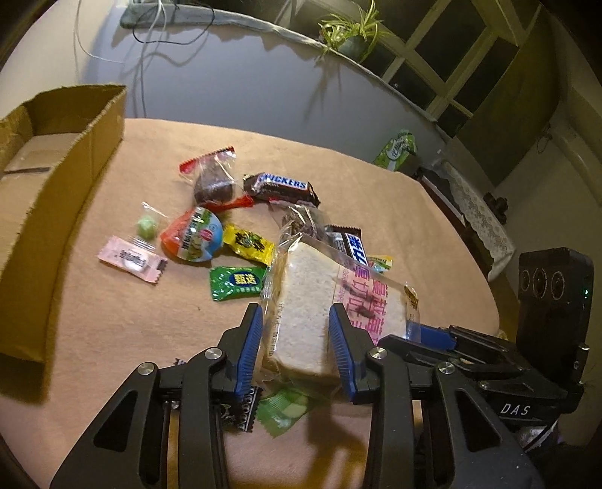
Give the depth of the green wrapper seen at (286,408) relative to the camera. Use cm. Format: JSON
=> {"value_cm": 11}
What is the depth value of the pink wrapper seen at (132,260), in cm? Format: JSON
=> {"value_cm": 12}
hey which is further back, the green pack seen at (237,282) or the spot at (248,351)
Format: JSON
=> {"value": "green pack seen at (237,282)"}
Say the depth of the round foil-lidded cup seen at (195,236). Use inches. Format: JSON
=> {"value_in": 6}
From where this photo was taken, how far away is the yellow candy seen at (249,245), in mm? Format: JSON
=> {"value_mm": 172}
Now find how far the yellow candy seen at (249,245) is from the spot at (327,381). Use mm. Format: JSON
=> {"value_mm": 111}
